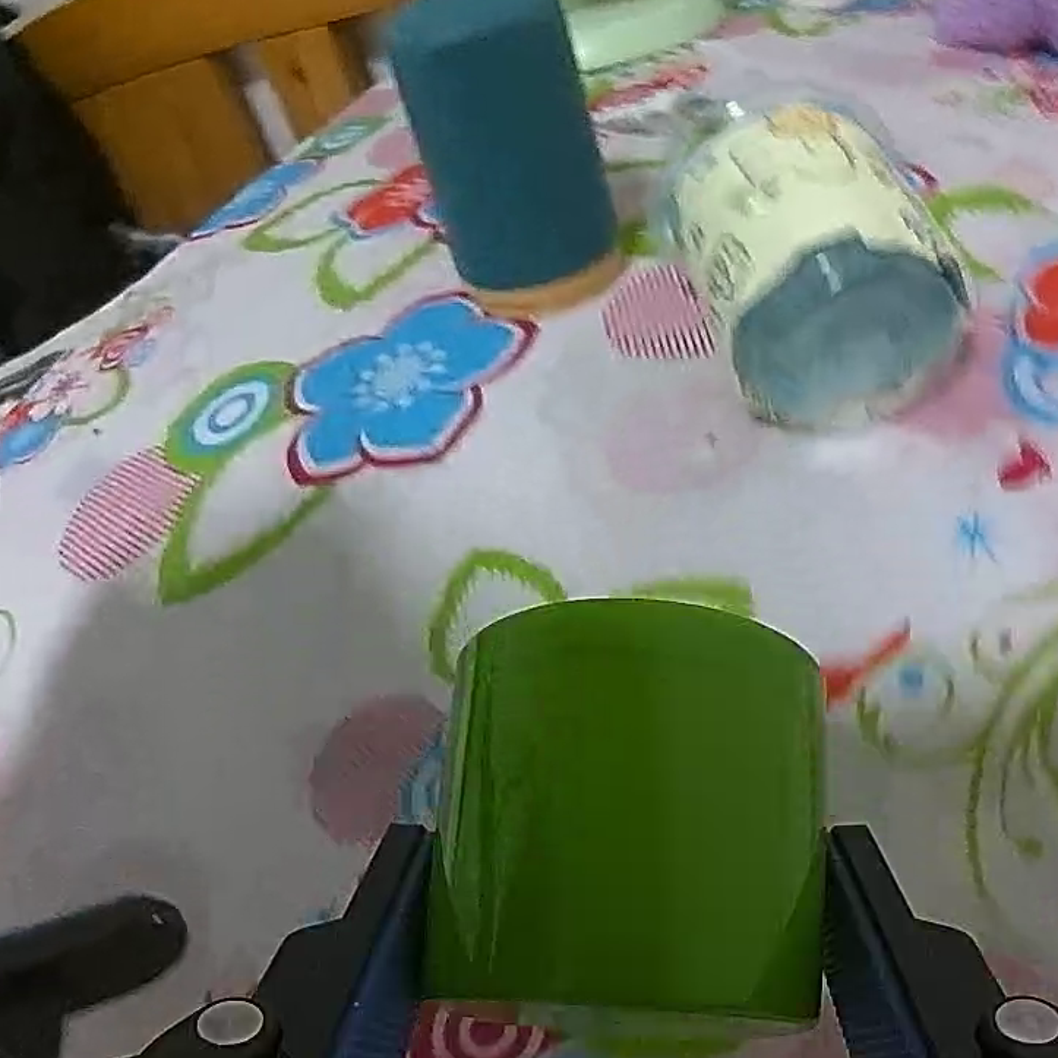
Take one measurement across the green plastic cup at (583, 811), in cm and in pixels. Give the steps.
True span ~ 4.5 cm
Edge pixels: (443, 803), (821, 827)
Apparent span = sqrt((821 - 443)**2 + (827 - 803)**2) = 379 px
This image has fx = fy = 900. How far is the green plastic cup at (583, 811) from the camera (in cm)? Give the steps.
Depth = focal length * true span / apparent span = 900 * 4.5 / 379 = 10.7 cm
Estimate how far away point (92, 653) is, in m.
0.23
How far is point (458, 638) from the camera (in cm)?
21.1
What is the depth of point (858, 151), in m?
0.20
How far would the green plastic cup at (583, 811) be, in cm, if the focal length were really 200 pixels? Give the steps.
Depth = focal length * true span / apparent span = 200 * 4.5 / 379 = 2.4 cm
